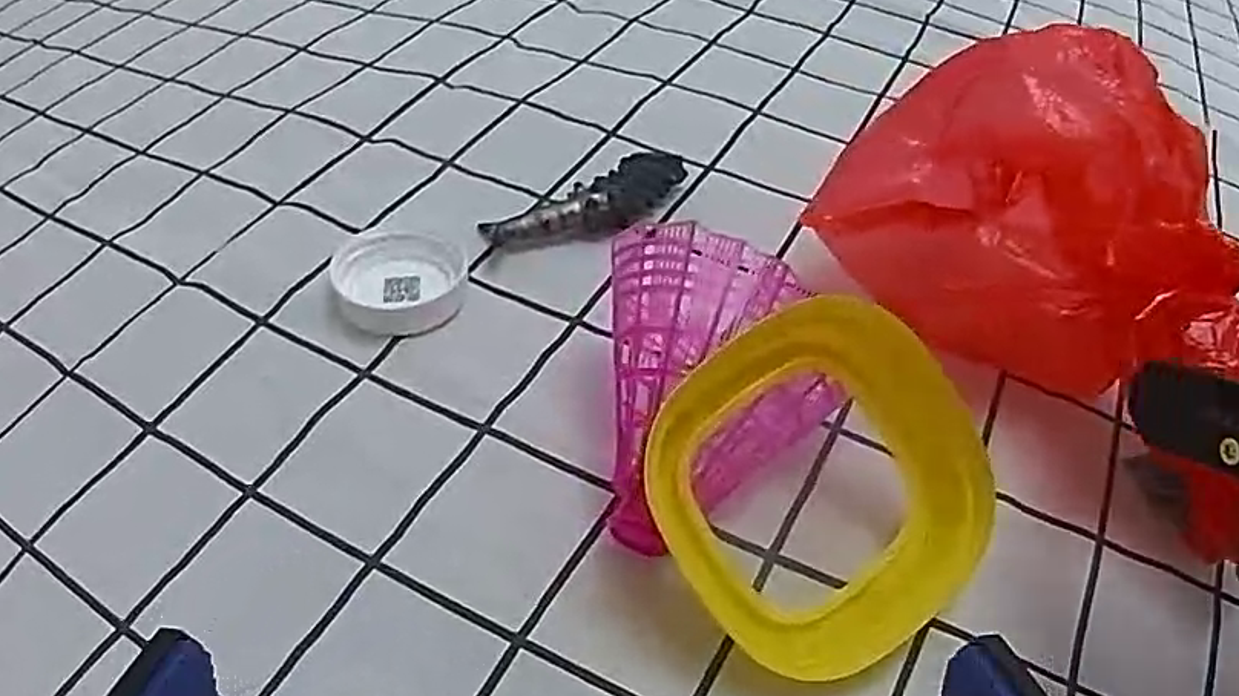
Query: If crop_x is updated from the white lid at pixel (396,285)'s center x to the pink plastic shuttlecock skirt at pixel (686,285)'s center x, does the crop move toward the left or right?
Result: Right.
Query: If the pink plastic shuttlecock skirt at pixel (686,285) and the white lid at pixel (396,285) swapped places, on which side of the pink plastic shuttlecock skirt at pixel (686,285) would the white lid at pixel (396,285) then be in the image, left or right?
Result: Right.
